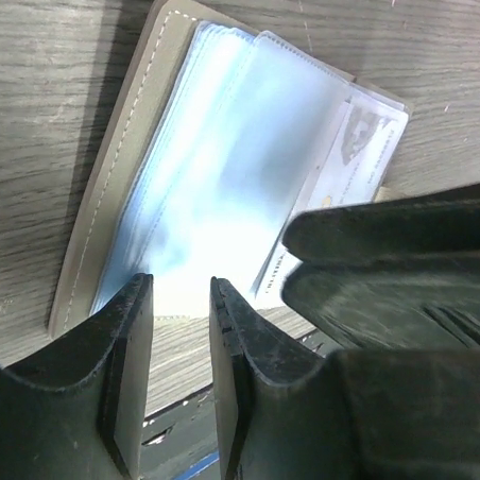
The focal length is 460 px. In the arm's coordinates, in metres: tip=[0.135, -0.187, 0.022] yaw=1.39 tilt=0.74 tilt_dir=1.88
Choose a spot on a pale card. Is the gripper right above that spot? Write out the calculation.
Pale card: at (362, 146)
Spot straight below the gripper: (169, 276)
Offset right in the picture ≈ 0.093 m
Offset up in the picture ≈ 0.024 m
Picture right, in the arm's axes = (cos(yaw), sin(yaw)) = (cos(1.39), sin(1.39)) = (0.180, 0.984)
Picture up, in the arm's axes = (-sin(yaw), cos(yaw)) = (-0.984, 0.180)
Move = offset right × picture right + offset up × picture up = 0.093 × (0.180, 0.984) + 0.024 × (-0.984, 0.180) = (-0.007, 0.096) m
Goal = tip + move = (0.135, -0.187) + (-0.007, 0.096) = (0.128, -0.091) m
Distance to move = √((-0.007)² + 0.096²) = 0.096 m
Lined up (within 0.02 m)? 0.096 ≥ 0.02, so no
